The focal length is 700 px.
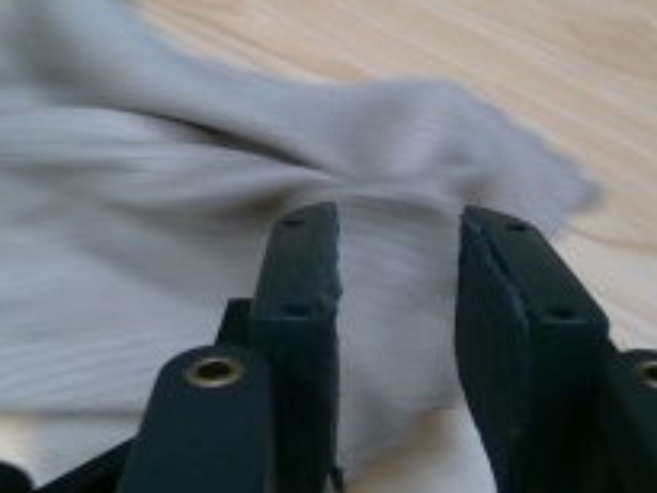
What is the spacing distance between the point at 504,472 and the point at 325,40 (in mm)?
167

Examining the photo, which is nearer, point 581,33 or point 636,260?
point 636,260

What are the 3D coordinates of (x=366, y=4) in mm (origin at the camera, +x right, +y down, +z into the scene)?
(13, -79, 227)

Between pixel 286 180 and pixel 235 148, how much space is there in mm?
21

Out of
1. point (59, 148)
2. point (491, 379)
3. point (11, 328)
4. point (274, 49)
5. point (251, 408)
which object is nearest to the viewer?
point (251, 408)

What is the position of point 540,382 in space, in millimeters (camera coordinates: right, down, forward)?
(23, 15, 76)

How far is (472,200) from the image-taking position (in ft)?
0.596

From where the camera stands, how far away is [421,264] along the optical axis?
167mm

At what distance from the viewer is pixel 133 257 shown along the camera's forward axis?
0.179 meters

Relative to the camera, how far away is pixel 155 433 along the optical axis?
0.205 feet

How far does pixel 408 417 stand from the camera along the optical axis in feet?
0.505

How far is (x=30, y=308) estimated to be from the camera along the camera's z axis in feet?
0.564

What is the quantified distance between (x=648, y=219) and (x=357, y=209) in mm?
81

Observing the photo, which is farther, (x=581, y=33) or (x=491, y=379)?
(x=581, y=33)

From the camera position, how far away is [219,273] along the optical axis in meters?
0.176

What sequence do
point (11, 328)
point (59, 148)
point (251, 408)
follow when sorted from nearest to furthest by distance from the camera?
1. point (251, 408)
2. point (11, 328)
3. point (59, 148)

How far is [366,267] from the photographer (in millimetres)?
166

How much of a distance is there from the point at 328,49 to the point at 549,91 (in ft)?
0.225

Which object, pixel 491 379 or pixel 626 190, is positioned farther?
pixel 626 190

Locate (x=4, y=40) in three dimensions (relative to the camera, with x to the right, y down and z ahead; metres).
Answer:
(-0.101, -0.065, 0.219)

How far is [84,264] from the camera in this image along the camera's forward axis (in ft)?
0.586

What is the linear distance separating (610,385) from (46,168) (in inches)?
6.41

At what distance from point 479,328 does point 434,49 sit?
14.5cm
